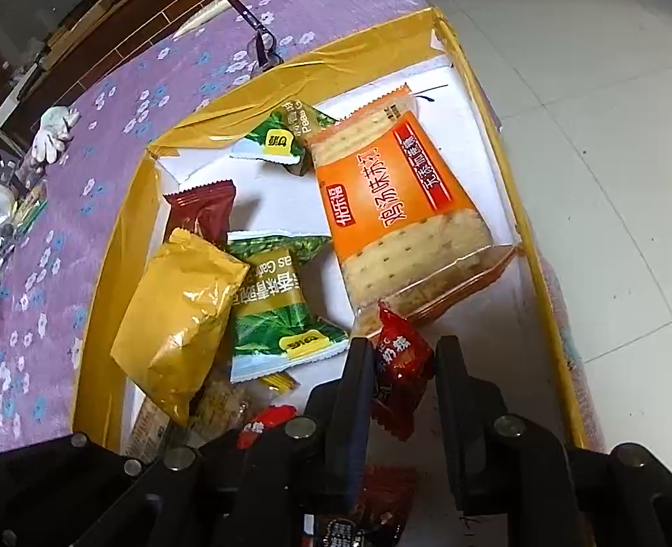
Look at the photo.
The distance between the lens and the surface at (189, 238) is 180 mm.
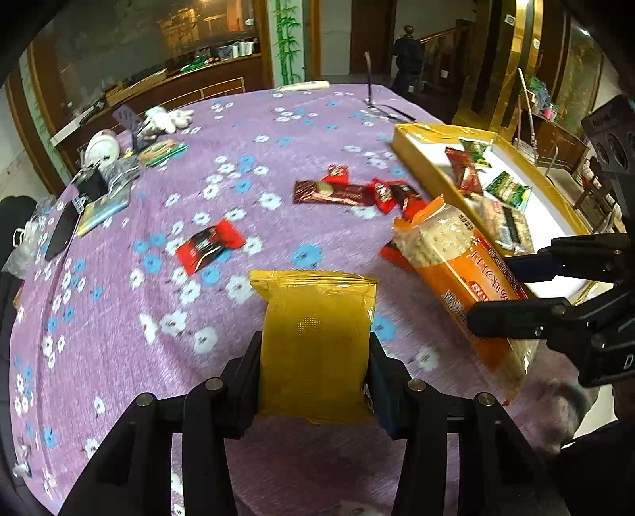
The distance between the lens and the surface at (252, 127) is 377 mm.
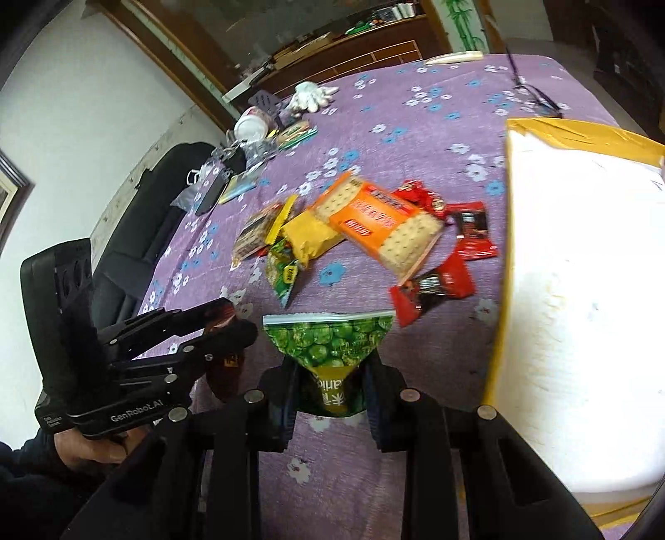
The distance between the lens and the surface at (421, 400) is 73 mm.
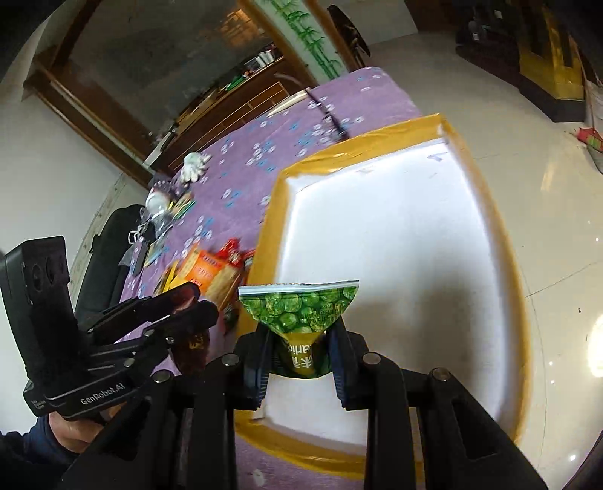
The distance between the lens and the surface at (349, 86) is 435 mm.
